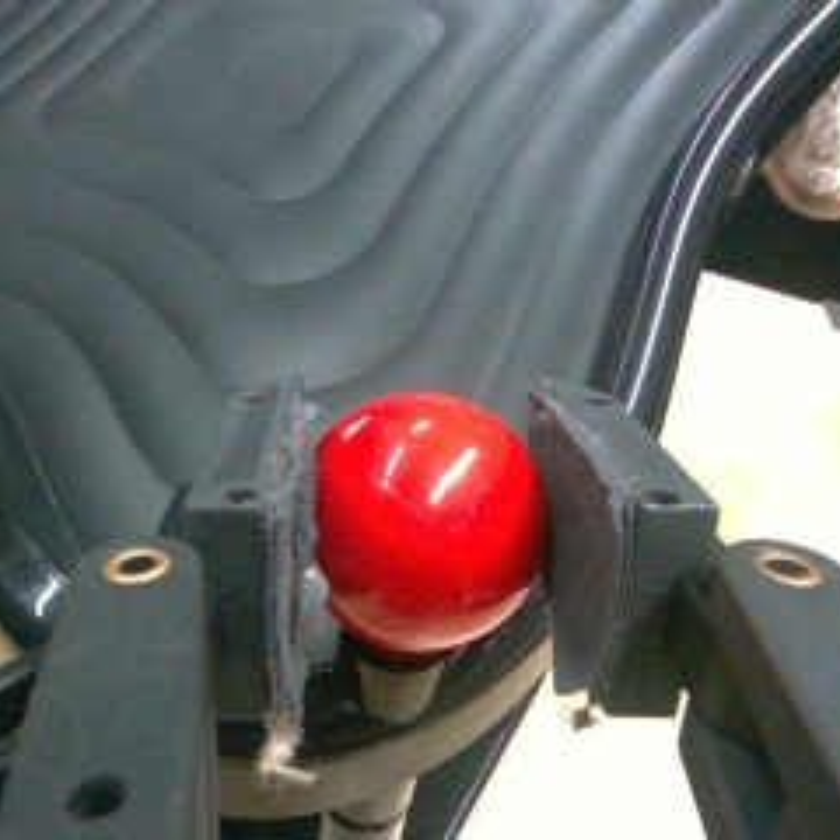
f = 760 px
Tell me how wide the red knob is.
a) 0.06m b) 0.03m c) 0.01m
b
